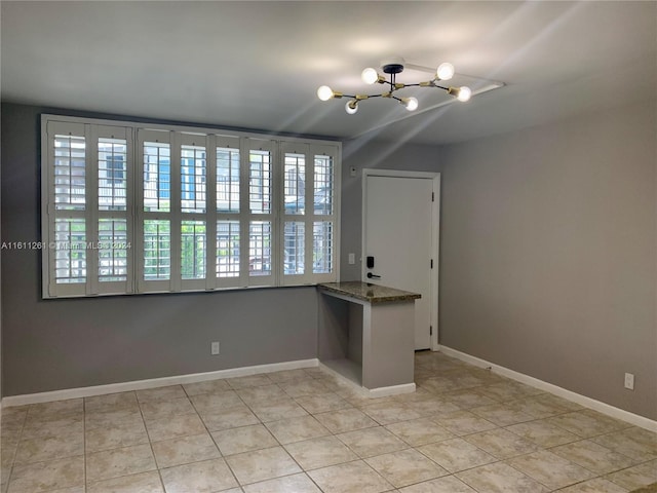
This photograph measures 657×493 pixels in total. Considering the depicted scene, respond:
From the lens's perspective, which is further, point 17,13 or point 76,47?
point 76,47

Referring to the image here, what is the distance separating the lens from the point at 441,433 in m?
3.30

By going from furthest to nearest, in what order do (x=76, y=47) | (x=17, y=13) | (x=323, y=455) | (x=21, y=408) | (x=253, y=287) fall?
1. (x=253, y=287)
2. (x=21, y=408)
3. (x=323, y=455)
4. (x=76, y=47)
5. (x=17, y=13)

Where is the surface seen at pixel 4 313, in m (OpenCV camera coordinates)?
(-2.56, 0.53, 3.71)

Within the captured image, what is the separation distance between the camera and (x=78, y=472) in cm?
275

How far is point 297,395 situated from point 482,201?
8.88 ft

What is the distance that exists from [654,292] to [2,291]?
16.1ft

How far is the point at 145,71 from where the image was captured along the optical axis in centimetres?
286

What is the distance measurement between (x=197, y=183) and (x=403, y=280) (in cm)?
250

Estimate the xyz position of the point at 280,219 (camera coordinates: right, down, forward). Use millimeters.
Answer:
(-474, -270, 4656)

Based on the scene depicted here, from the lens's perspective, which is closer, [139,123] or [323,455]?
[323,455]

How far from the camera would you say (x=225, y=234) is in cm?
442

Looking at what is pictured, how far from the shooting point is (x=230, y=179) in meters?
4.42

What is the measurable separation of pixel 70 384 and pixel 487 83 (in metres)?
3.98

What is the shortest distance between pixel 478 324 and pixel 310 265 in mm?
1882

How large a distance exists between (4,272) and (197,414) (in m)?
1.89

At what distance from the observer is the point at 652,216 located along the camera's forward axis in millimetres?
3350

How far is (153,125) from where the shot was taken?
410cm

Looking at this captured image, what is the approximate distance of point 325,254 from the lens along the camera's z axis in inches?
194

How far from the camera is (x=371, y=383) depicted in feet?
13.1

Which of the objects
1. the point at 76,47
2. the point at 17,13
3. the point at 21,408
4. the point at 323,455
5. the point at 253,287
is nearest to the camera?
the point at 17,13

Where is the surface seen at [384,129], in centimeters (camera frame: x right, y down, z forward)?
(54, -113, 455)

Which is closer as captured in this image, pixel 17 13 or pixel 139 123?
pixel 17 13
